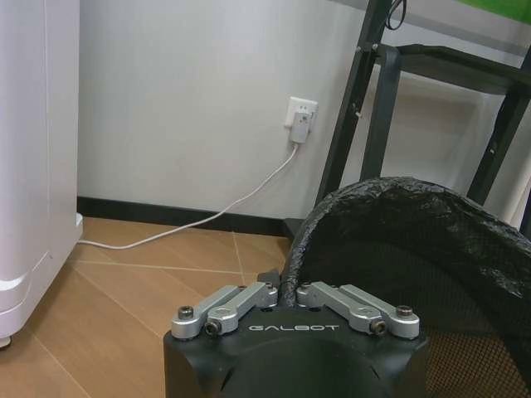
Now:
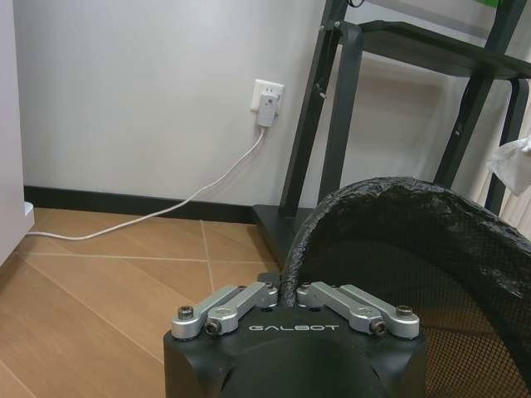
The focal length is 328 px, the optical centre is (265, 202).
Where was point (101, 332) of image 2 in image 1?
[147, 340]
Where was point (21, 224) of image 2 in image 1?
[73, 234]
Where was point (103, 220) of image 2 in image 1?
[143, 230]
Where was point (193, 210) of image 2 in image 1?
[227, 222]
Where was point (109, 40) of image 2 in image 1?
[155, 61]
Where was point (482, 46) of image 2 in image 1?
[518, 65]
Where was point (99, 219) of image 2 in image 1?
[140, 229]
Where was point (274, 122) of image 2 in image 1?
[307, 138]
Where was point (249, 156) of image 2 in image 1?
[281, 171]
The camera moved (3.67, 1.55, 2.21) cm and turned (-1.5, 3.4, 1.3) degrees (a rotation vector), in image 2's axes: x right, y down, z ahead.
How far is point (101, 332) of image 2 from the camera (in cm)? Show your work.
In image 1: (147, 340)
Lens distortion: small
Without the rotation = (147, 340) rotated by (1.5, -3.4, -1.3) degrees = (129, 336)
Disparity in x = 129 − 101 = 28 px
Pixels from centre = 129 − 265 = -136 px
Depth = (focal length × move right − pixels from centre × move ahead) ÷ disparity = (328 × 3.67 − (-136) × 2.21) ÷ 28 = (1203.76 − (-300.56)) ÷ 28 = 1504.32 ÷ 28 = 53.7 cm
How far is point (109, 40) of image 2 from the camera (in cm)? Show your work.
In image 1: (155, 61)
Lens distortion: small
Without the rotation = (155, 61) rotated by (1.5, -3.4, -1.3) degrees = (128, 50)
Disparity in x = 128 − 109 = 19 px
Pixels from centre = 128 − 265 = -137 px
Depth = (focal length × move right − pixels from centre × move ahead) ÷ disparity = (328 × 3.67 − (-137) × 2.21) ÷ 19 = (1203.76 − (-302.77)) ÷ 19 = 1506.53 ÷ 19 = 79.3 cm
